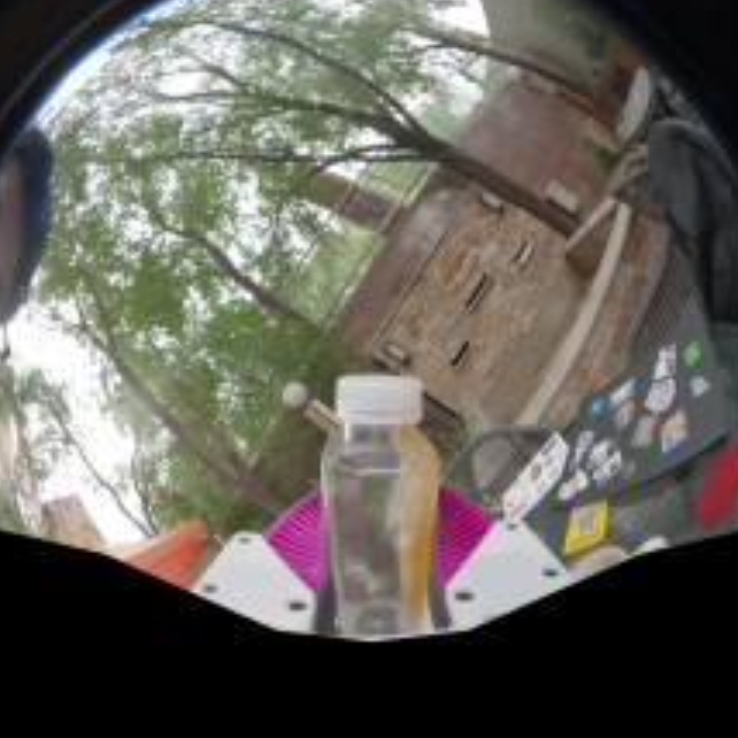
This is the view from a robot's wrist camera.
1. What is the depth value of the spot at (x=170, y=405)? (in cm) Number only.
296.4
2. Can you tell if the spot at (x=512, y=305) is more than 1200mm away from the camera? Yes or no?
Yes
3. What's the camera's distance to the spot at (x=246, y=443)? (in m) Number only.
3.225
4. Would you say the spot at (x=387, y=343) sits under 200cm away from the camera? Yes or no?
No
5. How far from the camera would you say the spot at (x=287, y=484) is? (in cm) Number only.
313.6
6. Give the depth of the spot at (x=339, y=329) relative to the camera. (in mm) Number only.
3424
